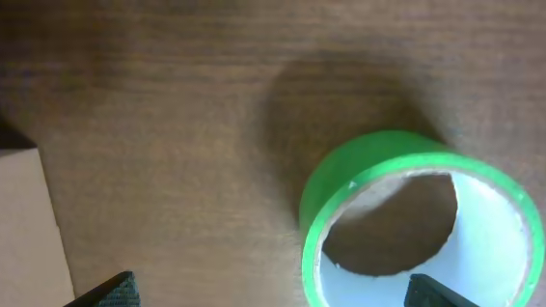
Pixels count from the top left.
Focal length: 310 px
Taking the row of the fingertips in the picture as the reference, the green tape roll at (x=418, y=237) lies above it.
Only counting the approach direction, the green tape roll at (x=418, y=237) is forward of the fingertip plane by 6.8 centimetres.
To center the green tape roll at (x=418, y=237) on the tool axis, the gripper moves 7.7 centimetres to the right and 3.1 centimetres down.
